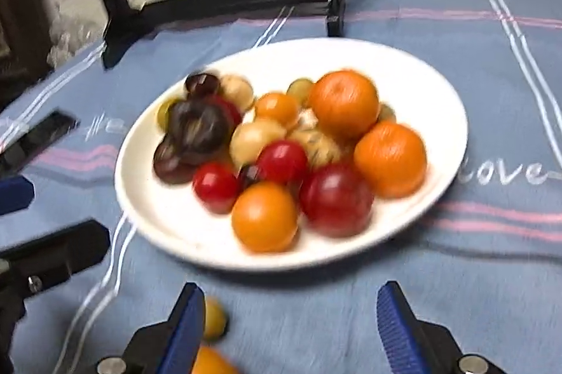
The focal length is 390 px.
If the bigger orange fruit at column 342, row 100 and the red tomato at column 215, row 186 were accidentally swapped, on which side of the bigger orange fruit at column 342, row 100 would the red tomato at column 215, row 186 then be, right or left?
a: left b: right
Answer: b
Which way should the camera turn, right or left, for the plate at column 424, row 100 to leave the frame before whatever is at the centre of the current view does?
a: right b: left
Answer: b
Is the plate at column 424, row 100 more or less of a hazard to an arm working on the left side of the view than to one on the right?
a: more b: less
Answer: b
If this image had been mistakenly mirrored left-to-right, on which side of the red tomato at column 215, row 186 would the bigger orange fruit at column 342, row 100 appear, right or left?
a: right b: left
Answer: b
